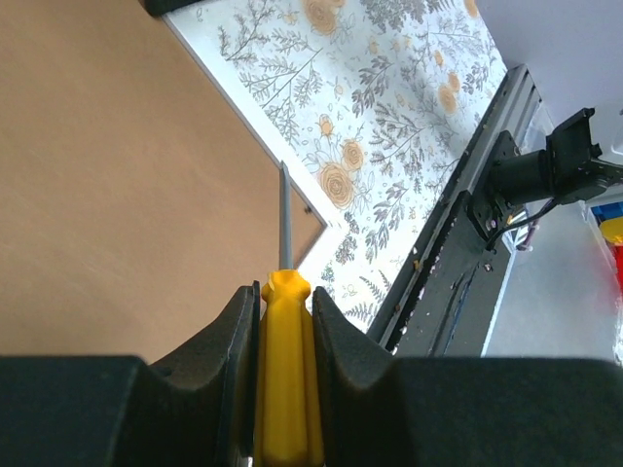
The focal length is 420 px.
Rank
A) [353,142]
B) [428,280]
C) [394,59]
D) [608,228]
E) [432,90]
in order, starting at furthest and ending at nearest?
[608,228] → [432,90] → [394,59] → [428,280] → [353,142]

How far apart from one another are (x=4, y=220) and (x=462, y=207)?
17.99 inches

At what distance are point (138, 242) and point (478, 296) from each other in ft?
1.320

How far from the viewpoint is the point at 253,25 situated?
1.125ft

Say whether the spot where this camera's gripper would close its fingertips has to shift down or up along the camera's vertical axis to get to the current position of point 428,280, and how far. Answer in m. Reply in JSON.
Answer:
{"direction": "down", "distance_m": 0.029}

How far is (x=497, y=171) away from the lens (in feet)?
1.839

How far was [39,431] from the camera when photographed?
0.030 meters

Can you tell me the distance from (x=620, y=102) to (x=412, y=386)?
52.1 cm

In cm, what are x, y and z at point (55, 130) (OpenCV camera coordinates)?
(-13.2, -5.3, 20.9)

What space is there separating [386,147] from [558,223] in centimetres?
45.1

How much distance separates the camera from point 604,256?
859 millimetres

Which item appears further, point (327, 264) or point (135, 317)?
point (327, 264)

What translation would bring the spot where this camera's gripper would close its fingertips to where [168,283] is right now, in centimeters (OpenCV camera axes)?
(-7.2, 0.8, 8.5)

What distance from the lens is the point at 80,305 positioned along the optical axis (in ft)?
0.661

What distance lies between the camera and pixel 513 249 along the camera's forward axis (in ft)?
1.914

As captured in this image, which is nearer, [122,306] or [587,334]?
[122,306]

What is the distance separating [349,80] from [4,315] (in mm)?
348

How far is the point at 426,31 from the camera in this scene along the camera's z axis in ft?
1.777

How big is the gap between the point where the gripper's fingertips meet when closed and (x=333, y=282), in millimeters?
201

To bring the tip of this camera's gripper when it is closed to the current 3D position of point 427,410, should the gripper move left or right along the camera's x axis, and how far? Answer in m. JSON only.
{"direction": "right", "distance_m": 0.018}

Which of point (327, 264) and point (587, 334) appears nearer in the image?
point (327, 264)

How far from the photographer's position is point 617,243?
0.894m

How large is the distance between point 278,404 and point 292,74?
321 millimetres

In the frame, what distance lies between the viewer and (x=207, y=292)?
9.80 inches

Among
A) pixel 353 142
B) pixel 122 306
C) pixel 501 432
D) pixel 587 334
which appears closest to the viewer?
pixel 501 432

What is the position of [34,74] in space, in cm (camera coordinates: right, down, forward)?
(-14.2, -8.2, 20.7)

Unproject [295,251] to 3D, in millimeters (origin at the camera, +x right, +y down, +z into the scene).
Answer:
(-13, 14, 323)
